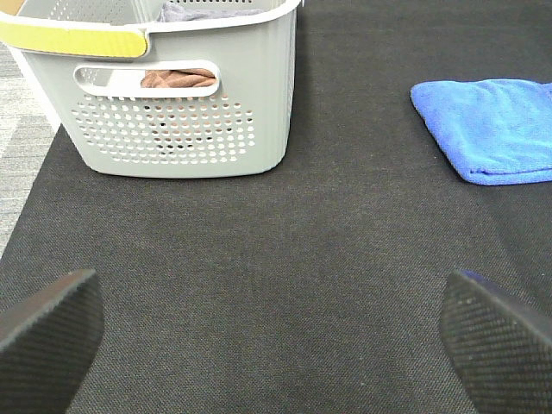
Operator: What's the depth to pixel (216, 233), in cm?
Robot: ~42.9 cm
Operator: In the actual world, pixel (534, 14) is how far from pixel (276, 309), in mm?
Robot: ~642 mm
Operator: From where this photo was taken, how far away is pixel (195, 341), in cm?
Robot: ~35.8 cm
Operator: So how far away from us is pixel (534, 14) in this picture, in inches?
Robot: ~26.9 in
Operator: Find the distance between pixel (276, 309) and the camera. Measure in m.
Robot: ~0.375 m
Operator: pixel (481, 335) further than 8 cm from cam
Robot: Yes
